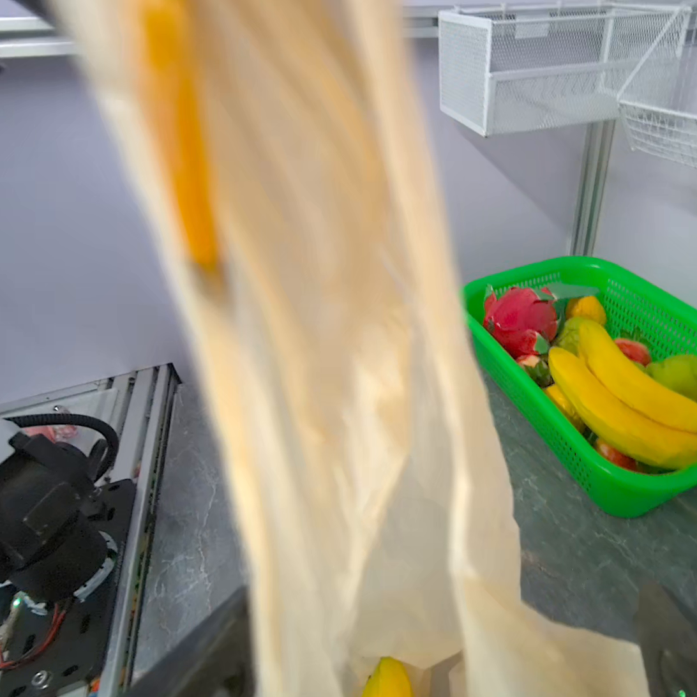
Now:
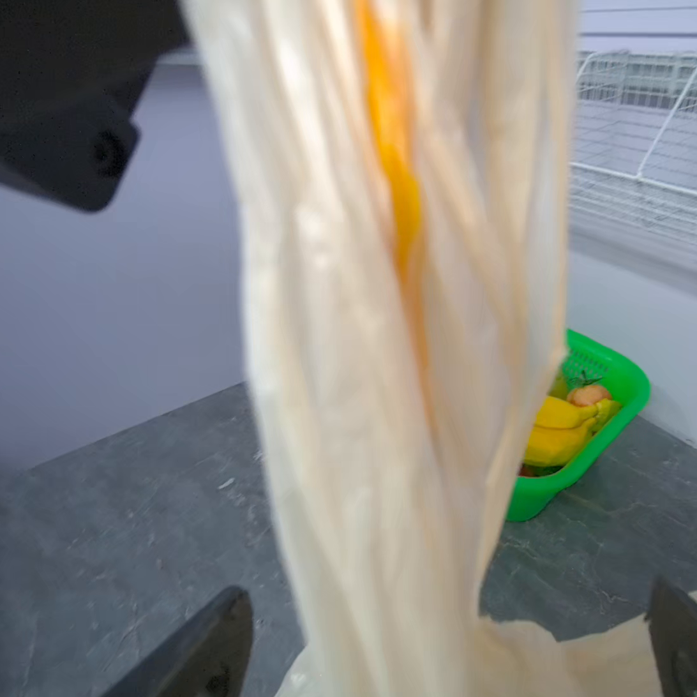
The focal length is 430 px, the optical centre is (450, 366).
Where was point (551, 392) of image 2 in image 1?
[685, 392]
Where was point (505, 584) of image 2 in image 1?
[590, 573]
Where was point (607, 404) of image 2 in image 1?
out of view
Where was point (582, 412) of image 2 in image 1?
out of view
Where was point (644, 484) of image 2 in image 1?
out of view
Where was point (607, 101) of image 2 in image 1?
out of view
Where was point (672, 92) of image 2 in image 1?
out of view
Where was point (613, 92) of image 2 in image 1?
out of view
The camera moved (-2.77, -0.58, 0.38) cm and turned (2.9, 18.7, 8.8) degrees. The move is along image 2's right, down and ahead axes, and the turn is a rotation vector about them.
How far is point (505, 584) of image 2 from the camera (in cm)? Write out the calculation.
Same point in image 1: (590, 573)
Lens distortion: small, but non-square pixels can throw off triangulation
Estimated depth ≈ 40.7 cm
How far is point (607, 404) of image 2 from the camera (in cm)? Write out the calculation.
Same point in image 1: out of view, so can't triangulate
Estimated depth ≈ 47.3 cm
